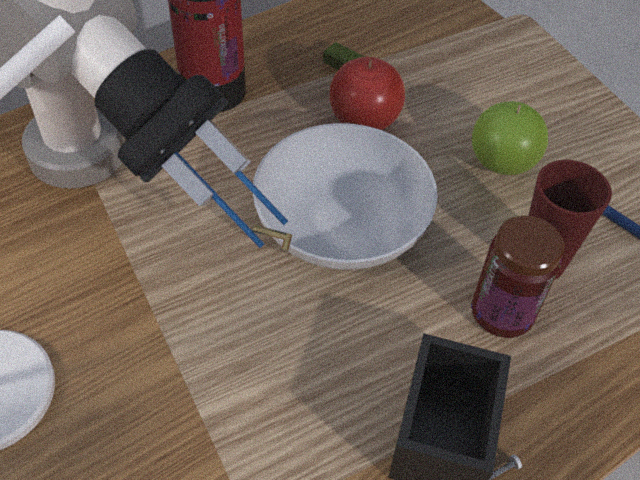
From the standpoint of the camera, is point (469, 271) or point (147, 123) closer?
point (147, 123)

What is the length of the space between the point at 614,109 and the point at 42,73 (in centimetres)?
63.7

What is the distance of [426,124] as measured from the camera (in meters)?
0.90

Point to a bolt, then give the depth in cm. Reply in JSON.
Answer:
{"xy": [512, 463], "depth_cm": 64.7}

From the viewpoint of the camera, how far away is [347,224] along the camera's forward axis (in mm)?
801

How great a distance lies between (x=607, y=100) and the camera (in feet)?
3.06

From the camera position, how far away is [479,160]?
839mm

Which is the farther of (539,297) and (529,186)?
(529,186)

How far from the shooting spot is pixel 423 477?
623mm

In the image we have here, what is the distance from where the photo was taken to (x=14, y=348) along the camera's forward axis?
2.268 ft

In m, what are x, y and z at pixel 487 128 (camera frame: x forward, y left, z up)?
(0.812, -0.174, 0.115)

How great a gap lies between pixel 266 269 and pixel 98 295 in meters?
0.16

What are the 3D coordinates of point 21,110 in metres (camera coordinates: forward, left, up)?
(0.894, 0.341, 0.148)

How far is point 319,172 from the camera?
83.4cm

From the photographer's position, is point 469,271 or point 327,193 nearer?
point 469,271

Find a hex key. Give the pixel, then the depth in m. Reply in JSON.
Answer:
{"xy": [276, 234], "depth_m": 0.669}

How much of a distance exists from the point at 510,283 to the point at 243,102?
0.41 meters

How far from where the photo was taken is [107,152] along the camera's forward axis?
81.3 centimetres

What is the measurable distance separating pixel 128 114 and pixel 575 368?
1.481 ft
